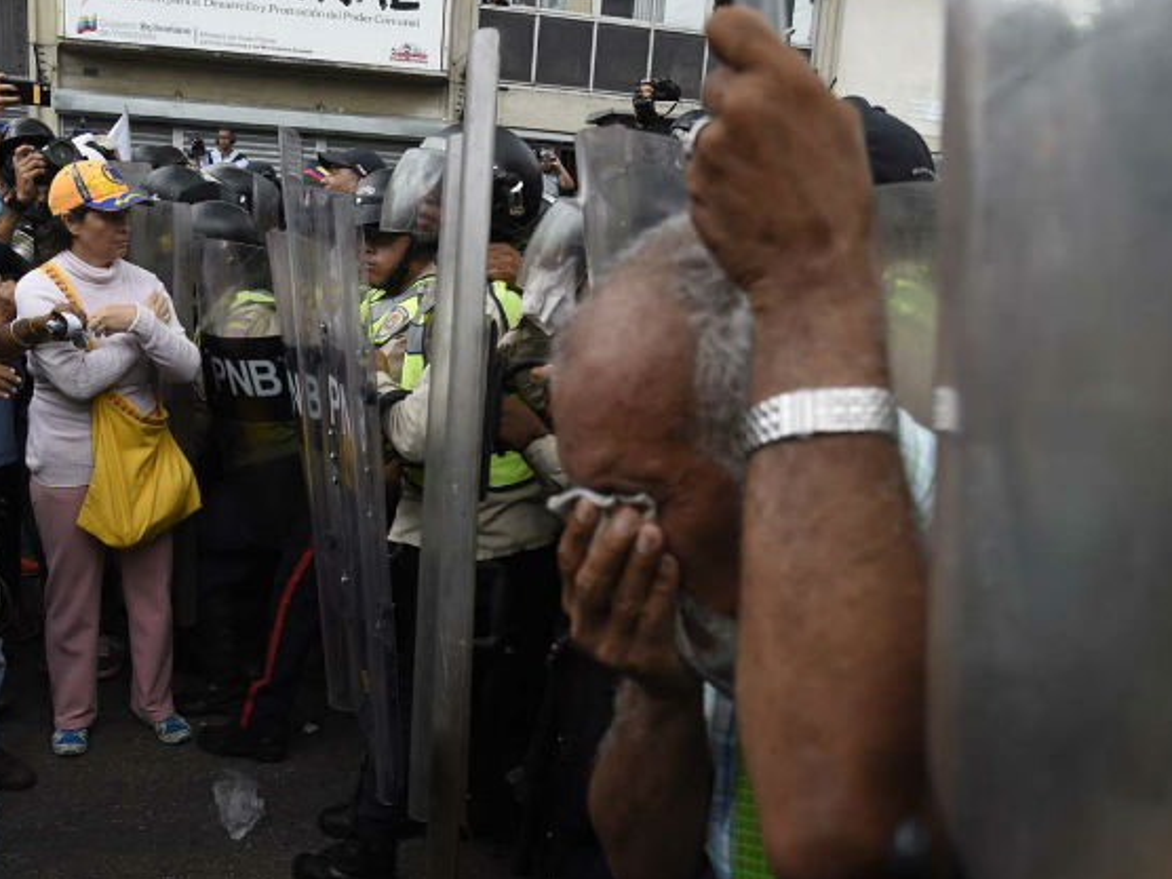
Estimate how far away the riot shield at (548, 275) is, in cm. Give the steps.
Endpoints: (569, 198), (544, 332)
True size ≈ 37.2 cm
Size in pixels = √((569 − 544)² + (332 − 198)²) = 136 px
Focal length ≈ 1220 px
Distance from the camera = focal length × true size ÷ size in pixels = 1220 × 37.2 ÷ 136 = 333.7 cm
